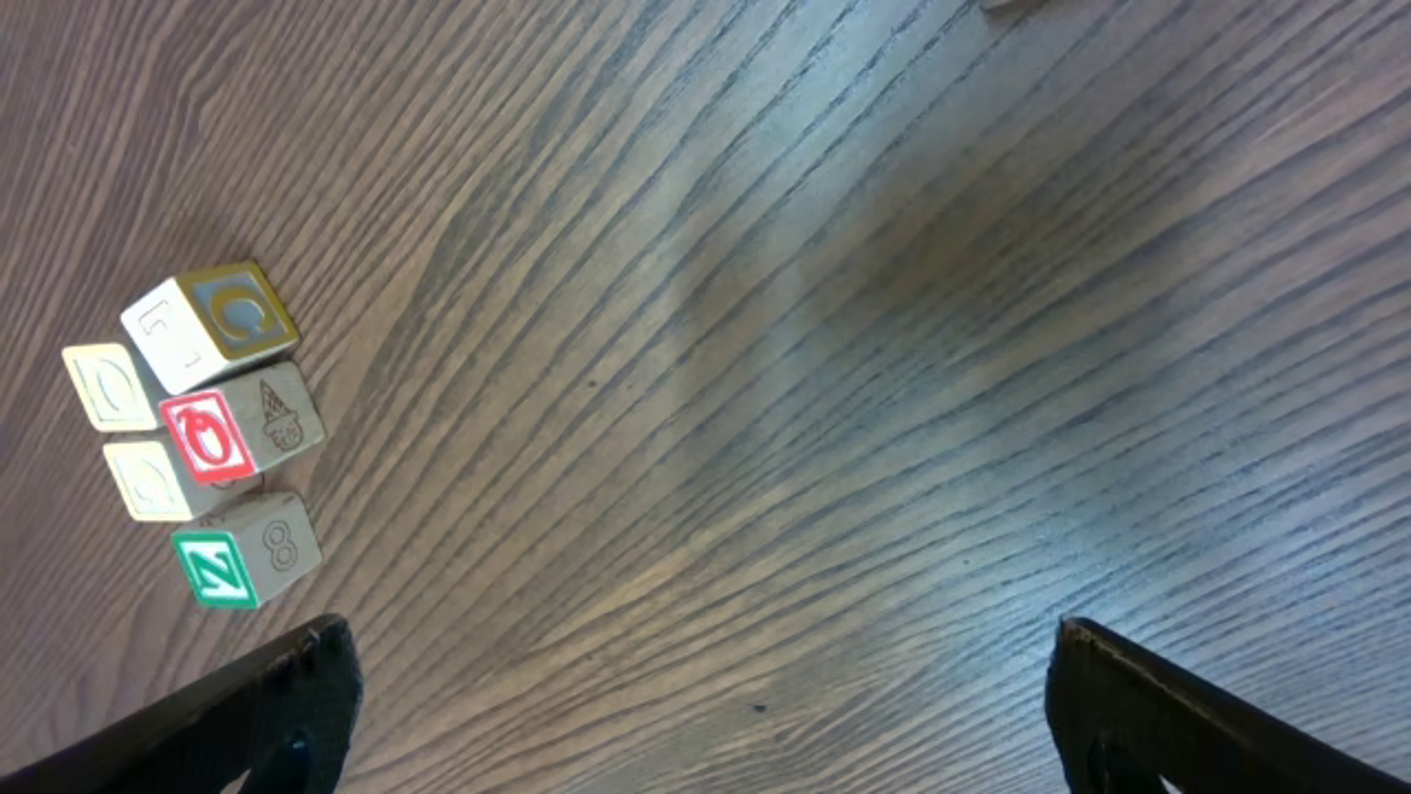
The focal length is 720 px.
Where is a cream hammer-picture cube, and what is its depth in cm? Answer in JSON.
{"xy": [208, 323], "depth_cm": 21.3}
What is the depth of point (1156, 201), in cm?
15.6
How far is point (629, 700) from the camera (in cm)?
25.3
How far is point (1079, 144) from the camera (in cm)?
15.7
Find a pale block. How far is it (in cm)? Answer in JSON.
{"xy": [248, 550], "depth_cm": 24.9}
